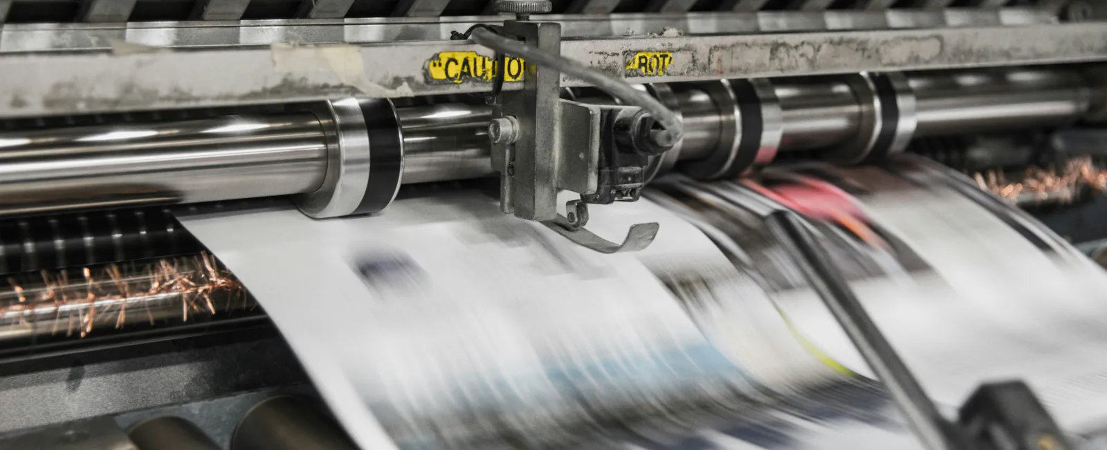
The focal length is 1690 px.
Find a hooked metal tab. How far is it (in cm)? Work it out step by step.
Position in the image: (595, 241)
Edge pixels: (542, 221), (652, 241)
Size in the image = sqrt((652 - 542)^2 + (241 - 221)^2) = 112 px
Physical size: about 7.3 cm
Depth = focal length * physical size / size in the image = 1690 * 7.3 / 112 = 110.2 cm
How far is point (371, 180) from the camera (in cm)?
111.5
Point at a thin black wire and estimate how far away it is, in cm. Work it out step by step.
Position in the image: (497, 58)
Edge pixels: (473, 25), (498, 97)
Size in the image = sqrt((498 - 473)^2 + (97 - 25)^2) = 76 px
Physical size: about 4.9 cm
Depth = focal length * physical size / size in the image = 1690 * 4.9 / 76 = 109.0 cm
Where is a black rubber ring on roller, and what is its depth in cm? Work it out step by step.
Position in the image: (382, 155)
Edge pixels: (379, 210), (383, 99)
Size in the image = sqrt((383 - 379)^2 + (210 - 99)^2) = 111 px
Physical size: about 7.4 cm
Depth = focal length * physical size / size in the image = 1690 * 7.4 / 111 = 112.7 cm
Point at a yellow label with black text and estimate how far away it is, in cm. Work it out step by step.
Position in the image: (470, 68)
Edge pixels: (426, 66), (523, 69)
Size in the image = sqrt((523 - 426)^2 + (69 - 66)^2) = 97 px
Physical size: about 6.2 cm
Depth = focal length * physical size / size in the image = 1690 * 6.2 / 97 = 108.0 cm
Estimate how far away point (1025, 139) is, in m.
1.490
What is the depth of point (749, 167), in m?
1.319
